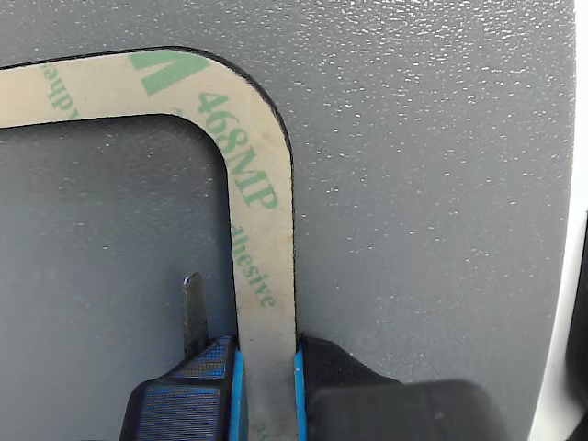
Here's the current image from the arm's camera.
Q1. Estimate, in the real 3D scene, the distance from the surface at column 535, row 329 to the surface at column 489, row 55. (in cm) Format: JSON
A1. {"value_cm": 6.4}

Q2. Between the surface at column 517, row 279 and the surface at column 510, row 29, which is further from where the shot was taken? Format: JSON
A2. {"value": "surface at column 517, row 279"}

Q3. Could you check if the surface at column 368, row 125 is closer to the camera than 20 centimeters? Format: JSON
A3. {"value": true}

